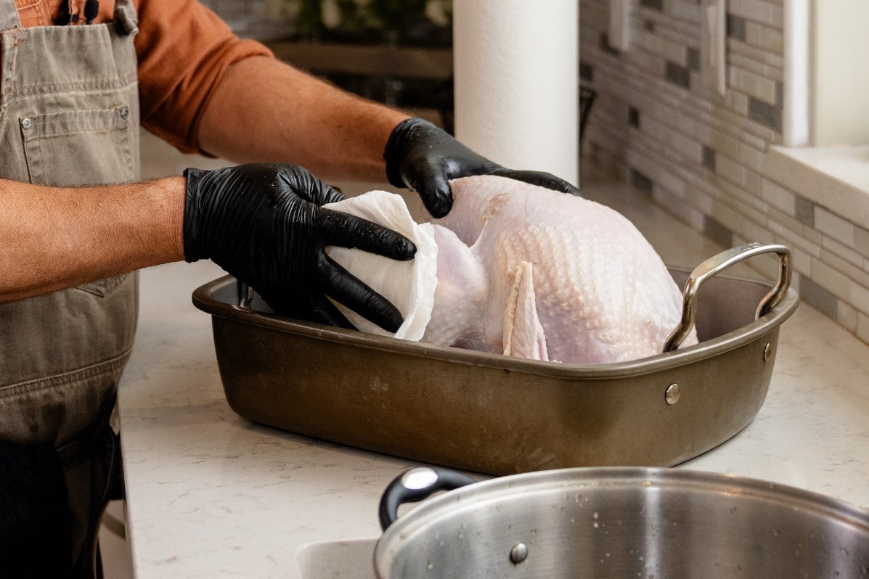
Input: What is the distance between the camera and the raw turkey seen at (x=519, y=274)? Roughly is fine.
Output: 1.5 meters
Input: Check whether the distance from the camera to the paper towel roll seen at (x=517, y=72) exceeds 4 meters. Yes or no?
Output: no
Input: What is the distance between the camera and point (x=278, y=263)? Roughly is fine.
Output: 1.5 meters
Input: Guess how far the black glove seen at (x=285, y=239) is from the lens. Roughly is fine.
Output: 1.5 meters
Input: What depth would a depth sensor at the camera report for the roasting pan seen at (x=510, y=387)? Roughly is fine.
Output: 1.4 meters
